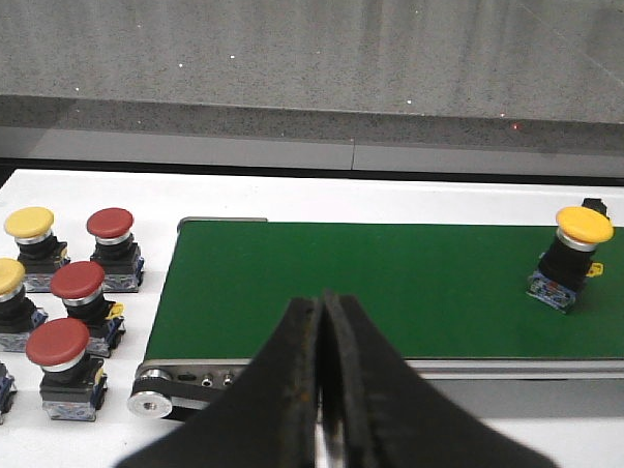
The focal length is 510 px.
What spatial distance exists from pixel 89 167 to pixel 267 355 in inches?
24.31

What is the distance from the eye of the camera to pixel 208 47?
722 millimetres

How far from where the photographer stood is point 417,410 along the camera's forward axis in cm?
7.1

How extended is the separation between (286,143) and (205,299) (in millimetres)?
284

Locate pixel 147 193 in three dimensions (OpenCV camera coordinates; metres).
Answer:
(-0.193, -0.048, 0.598)

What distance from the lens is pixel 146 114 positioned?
0.58 metres

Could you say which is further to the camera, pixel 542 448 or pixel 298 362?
pixel 542 448

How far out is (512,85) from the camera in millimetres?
671

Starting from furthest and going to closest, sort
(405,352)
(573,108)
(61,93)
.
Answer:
(573,108) → (61,93) → (405,352)

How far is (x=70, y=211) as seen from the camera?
1.855ft

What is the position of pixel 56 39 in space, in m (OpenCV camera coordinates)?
(-0.357, -0.271, 0.709)

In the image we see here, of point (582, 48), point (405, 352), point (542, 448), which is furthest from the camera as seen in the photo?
point (582, 48)

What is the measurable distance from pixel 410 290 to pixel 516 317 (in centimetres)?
8.0

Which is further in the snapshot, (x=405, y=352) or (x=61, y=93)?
(x=61, y=93)

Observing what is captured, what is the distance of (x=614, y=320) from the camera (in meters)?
0.39

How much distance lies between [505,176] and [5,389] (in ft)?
1.90

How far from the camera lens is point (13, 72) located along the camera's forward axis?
61.1 cm

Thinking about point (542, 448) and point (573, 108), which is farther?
point (573, 108)

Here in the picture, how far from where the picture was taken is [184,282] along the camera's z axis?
39.8 cm

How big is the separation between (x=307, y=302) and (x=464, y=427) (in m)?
0.05

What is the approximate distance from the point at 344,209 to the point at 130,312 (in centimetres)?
25.9

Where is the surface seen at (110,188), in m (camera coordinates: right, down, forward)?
(-0.237, -0.053, 0.602)

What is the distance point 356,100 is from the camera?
606 millimetres
